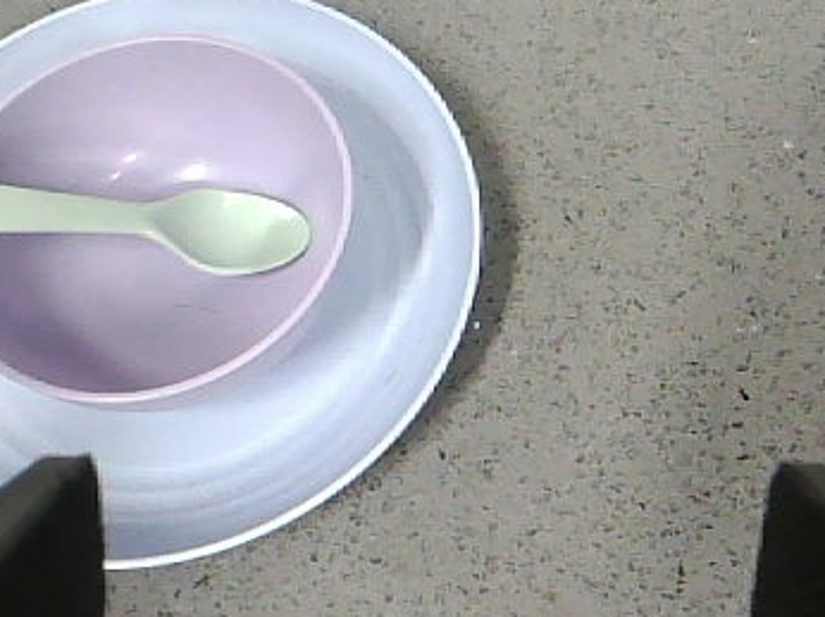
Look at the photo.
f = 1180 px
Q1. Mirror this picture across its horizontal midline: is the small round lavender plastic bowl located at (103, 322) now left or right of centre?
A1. Left

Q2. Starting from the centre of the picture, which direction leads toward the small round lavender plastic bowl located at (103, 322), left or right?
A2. Left

